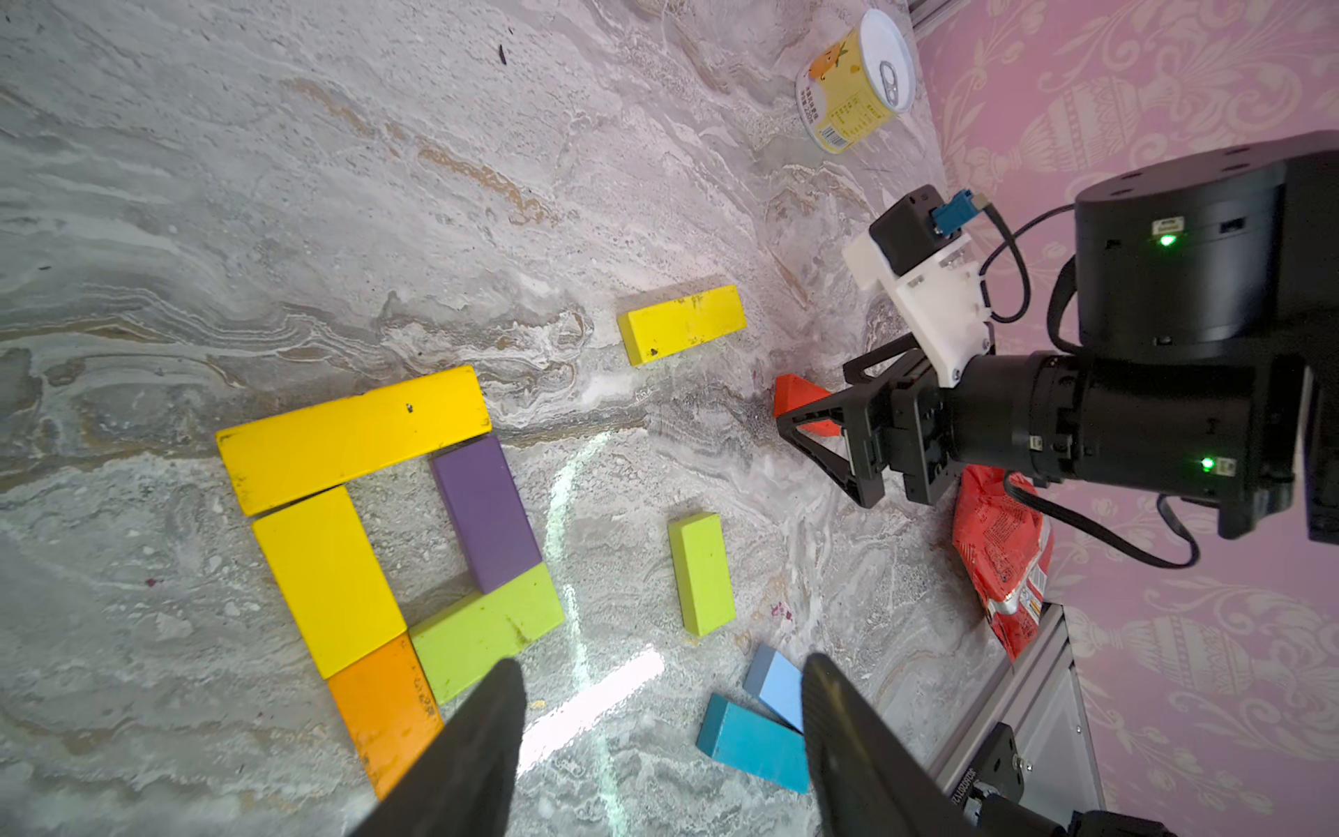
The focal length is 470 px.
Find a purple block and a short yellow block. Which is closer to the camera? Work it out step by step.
Purple block: at (471, 472), depth: about 20.8 cm
Short yellow block: at (314, 538), depth: about 17.4 cm
Compare the depths: 17.4 < 20.8
Closer to the camera: short yellow block
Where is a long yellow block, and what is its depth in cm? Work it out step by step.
Position in the image: (295, 455)
Edges: (343, 399), (367, 473)
Apparent size = sqrt((367 - 343)^2 + (473 - 399)^2) = 78 px
Real size: about 2.9 cm
Depth = focal length * real size / apparent size = 470 * 2.9 / 78 = 17.5 cm
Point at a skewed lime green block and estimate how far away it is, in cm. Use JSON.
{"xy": [694, 533], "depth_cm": 27.3}
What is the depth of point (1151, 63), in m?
0.452
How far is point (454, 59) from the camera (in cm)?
23.8
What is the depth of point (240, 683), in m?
0.170
